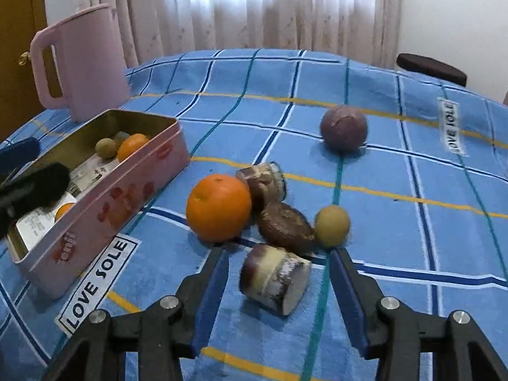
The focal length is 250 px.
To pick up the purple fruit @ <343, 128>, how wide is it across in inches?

about 1.9 in

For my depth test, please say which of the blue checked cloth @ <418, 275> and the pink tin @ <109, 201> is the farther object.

the pink tin

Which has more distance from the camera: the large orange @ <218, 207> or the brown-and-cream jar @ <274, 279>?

the large orange

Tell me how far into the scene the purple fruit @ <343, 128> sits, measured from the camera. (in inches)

about 9.1 in

